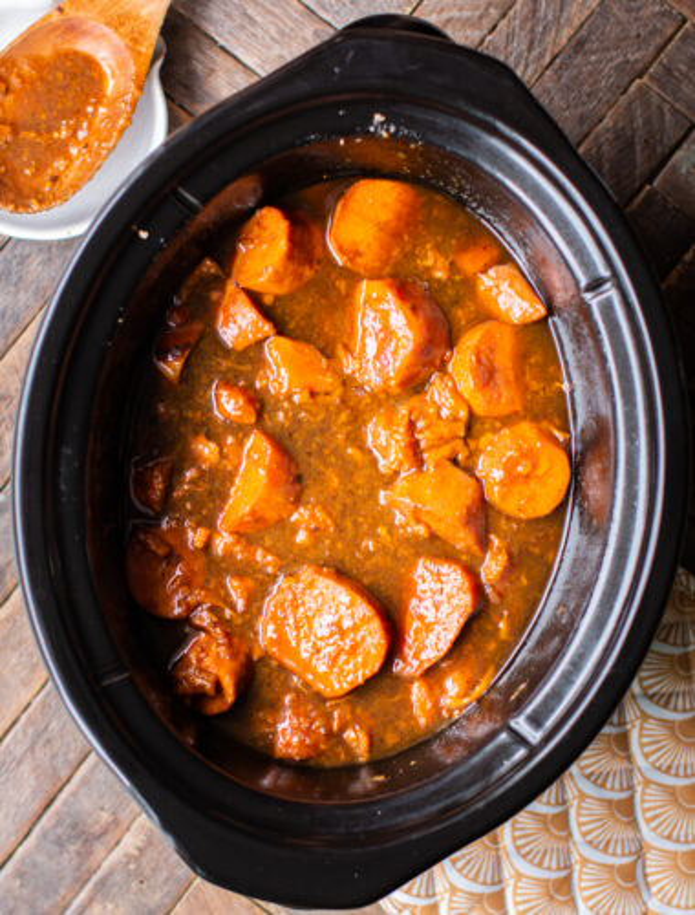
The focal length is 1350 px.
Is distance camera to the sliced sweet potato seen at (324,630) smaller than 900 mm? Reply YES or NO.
YES
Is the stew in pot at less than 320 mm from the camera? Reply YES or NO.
NO
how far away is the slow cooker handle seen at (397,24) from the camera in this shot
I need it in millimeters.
533
